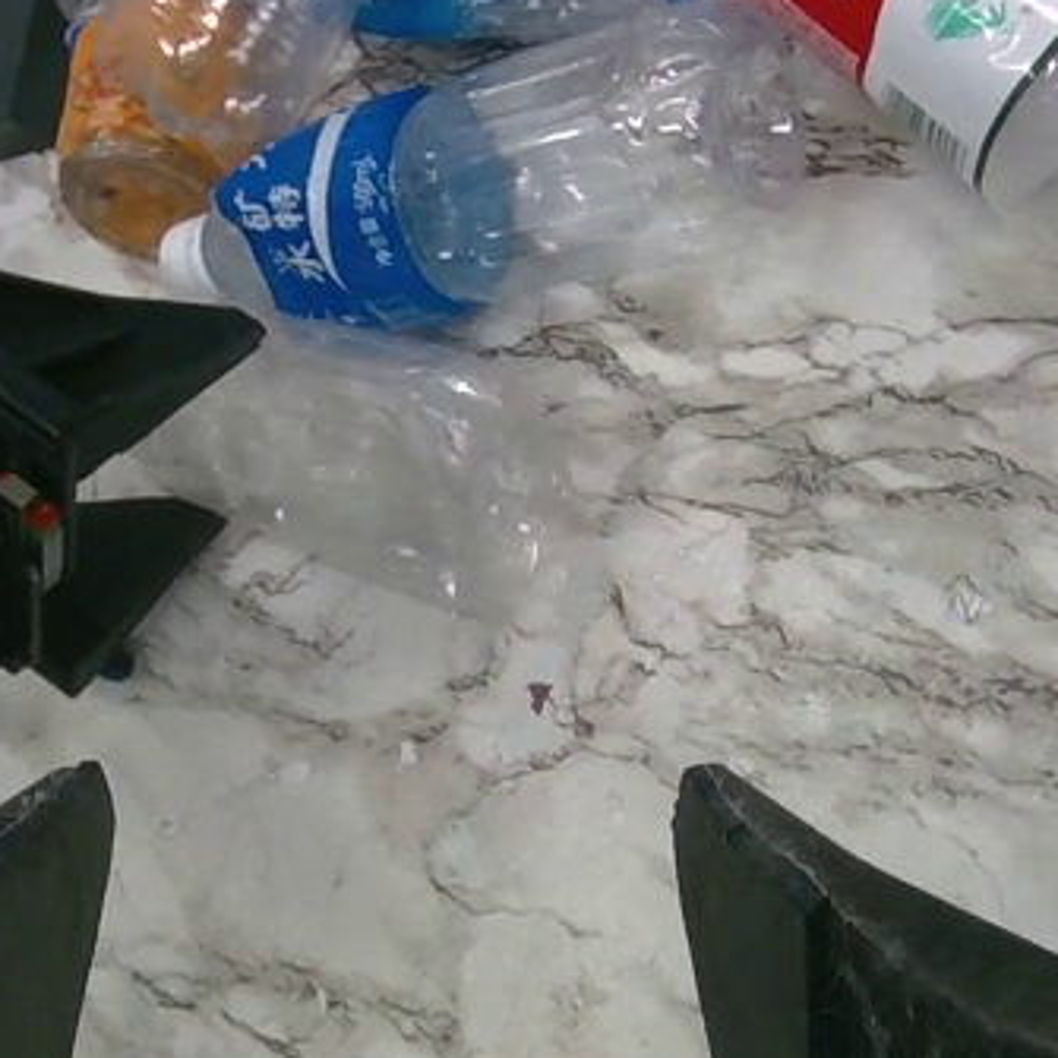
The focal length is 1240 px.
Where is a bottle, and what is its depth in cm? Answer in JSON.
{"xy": [592, 156], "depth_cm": 35.1}
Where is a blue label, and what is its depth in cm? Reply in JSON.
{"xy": [311, 203], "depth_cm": 35.4}
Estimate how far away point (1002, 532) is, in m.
0.293
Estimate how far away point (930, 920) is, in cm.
9.4
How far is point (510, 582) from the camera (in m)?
0.363
